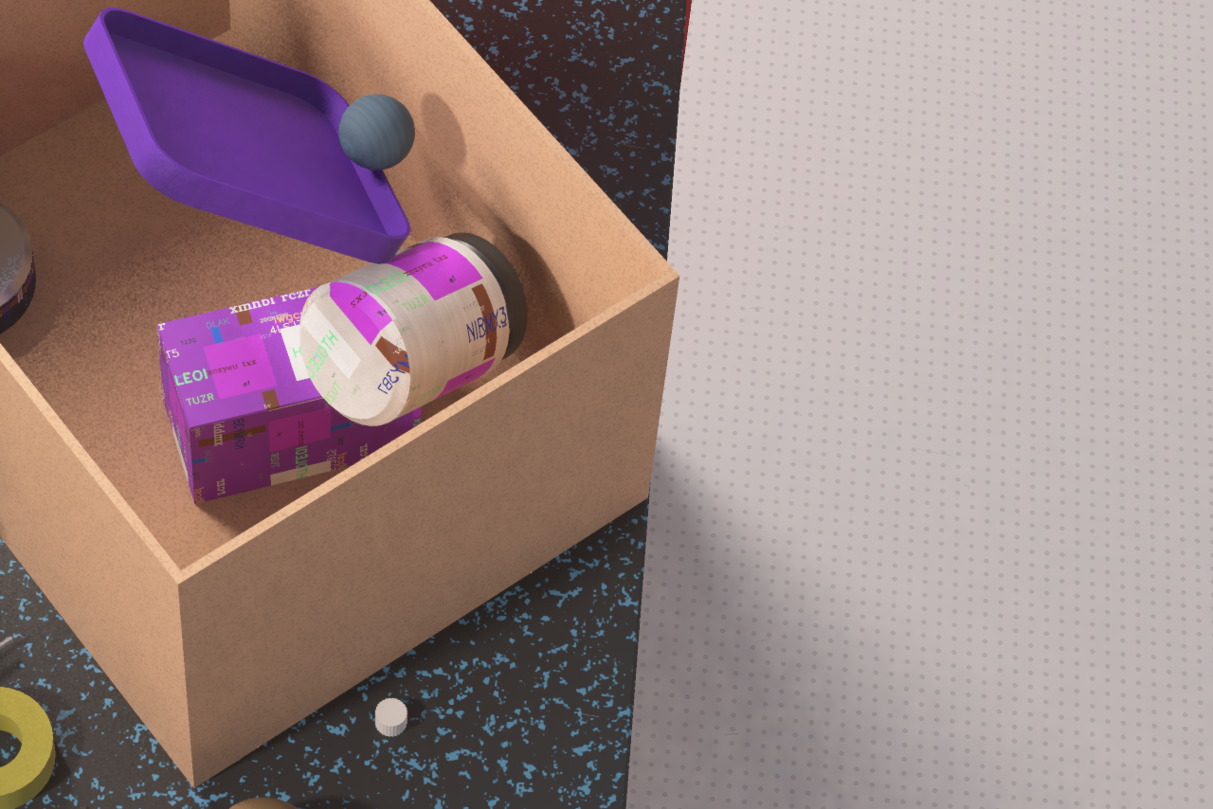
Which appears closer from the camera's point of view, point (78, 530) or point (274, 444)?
point (78, 530)

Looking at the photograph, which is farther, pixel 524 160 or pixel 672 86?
pixel 672 86

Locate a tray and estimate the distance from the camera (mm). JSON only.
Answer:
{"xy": [241, 136], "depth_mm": 1873}

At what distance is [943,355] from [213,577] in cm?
132.6

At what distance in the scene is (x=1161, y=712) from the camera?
109.81 inches

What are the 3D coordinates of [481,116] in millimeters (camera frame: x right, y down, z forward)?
(-65, -151, 1890)

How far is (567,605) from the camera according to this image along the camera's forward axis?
1.95 metres

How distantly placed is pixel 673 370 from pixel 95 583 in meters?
1.15

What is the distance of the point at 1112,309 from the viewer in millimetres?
2983

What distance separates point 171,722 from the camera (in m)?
1.85

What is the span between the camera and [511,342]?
1.90 metres

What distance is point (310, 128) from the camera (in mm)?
1930

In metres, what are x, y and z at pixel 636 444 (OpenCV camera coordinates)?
(0.016, 0.021, 1.923)

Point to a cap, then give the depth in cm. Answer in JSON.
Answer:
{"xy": [390, 717], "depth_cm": 189.4}

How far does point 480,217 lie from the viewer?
6.442ft

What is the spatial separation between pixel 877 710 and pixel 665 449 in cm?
27.8

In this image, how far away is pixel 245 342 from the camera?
1927 millimetres

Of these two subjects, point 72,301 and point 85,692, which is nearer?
point 85,692

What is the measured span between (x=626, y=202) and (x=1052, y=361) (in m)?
0.94
